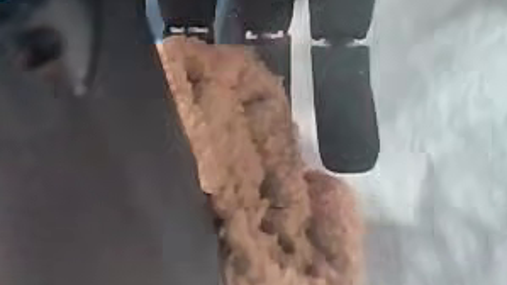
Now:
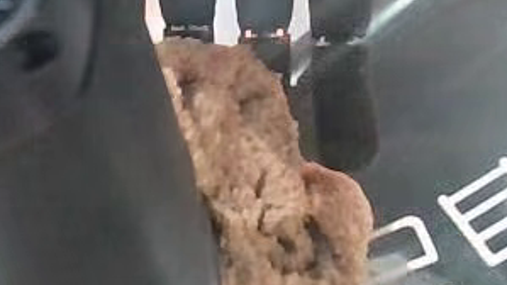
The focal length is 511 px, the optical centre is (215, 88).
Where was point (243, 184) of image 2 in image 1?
moved
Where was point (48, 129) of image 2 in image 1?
on the gripper
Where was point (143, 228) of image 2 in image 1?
on the gripper
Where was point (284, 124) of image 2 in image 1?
moved
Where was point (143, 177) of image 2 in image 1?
on the gripper
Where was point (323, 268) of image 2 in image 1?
moved
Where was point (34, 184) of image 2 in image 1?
on the gripper
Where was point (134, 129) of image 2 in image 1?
on the gripper
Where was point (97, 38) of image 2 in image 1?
on the gripper
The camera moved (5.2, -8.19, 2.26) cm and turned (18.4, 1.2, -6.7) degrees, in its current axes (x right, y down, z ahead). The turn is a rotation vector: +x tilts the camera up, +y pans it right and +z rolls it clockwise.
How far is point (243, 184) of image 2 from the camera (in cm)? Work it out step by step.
Match in image 1: it moved, so can't triangulate
Depth ≈ 10.5 cm
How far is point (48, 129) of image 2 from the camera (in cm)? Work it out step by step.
Match in image 1: it moves with the camera, so can't triangulate
Depth ≈ 6.0 cm
